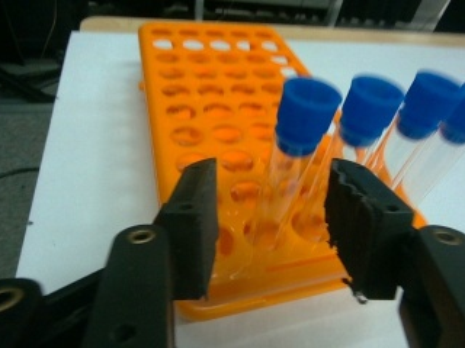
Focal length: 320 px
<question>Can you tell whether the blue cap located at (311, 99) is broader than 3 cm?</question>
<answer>No.</answer>
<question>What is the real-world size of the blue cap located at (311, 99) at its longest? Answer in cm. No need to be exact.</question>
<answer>Around 2 cm long.</answer>
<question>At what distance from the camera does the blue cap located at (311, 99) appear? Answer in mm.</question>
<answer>Close to 88 mm.</answer>
